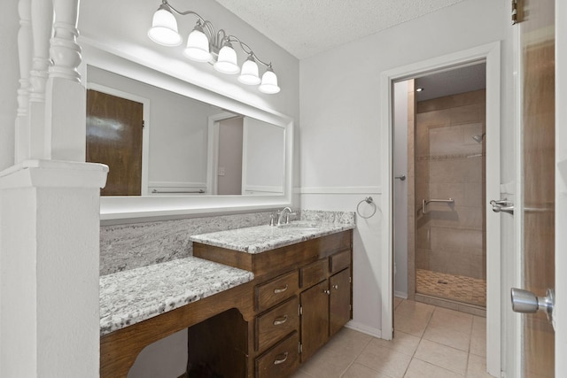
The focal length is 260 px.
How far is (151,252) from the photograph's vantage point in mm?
1390

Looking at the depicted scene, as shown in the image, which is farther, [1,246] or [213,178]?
[213,178]

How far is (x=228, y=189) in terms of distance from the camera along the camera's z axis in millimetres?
1872

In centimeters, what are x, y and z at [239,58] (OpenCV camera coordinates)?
(-33, -98, 198)

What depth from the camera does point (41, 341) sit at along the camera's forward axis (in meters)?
0.52

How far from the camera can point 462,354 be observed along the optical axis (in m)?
1.85

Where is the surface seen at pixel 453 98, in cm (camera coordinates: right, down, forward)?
(208, -111, 322)

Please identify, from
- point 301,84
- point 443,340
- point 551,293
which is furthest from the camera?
point 301,84

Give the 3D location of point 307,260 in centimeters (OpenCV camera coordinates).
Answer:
(16, 47, 171)

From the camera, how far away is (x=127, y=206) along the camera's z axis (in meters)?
1.33

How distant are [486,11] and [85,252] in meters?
2.48

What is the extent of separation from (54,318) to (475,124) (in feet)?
12.7

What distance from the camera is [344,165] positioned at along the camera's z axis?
2.28 m

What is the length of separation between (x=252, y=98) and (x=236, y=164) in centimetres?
54

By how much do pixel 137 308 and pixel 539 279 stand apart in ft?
3.51

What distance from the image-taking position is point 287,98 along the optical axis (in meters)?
2.42

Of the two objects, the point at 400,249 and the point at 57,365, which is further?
the point at 400,249

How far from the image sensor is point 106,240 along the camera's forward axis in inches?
48.3

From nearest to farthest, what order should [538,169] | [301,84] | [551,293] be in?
[551,293] → [538,169] → [301,84]

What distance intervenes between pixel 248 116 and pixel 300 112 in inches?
28.1

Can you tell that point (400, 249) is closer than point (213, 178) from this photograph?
No

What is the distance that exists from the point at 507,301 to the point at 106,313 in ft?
6.77

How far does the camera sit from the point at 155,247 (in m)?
1.41
